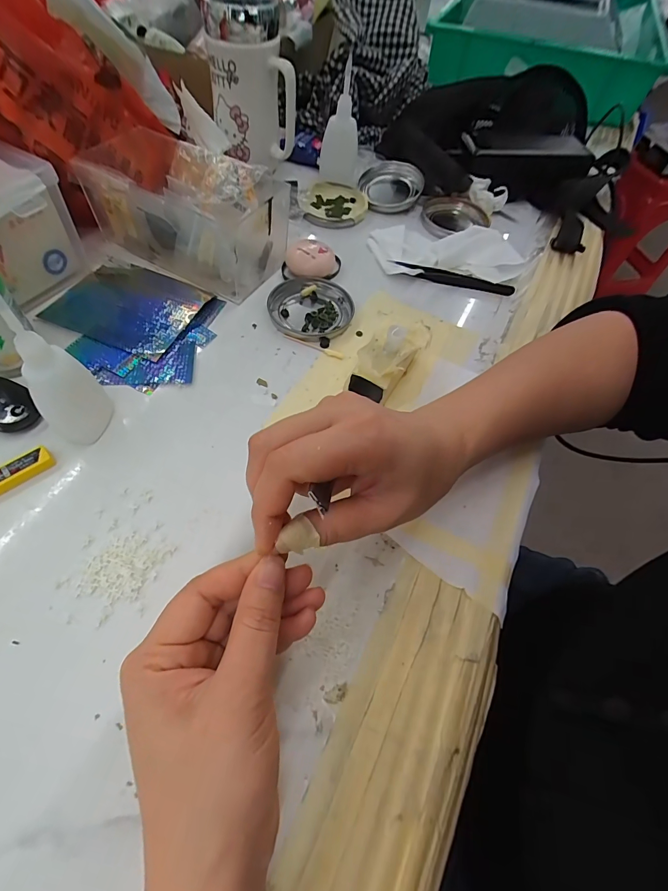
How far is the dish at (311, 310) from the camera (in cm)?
35.1
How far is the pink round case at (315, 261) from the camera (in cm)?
37.4
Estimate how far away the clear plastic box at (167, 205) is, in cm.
35.7
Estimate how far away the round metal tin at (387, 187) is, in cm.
45.6
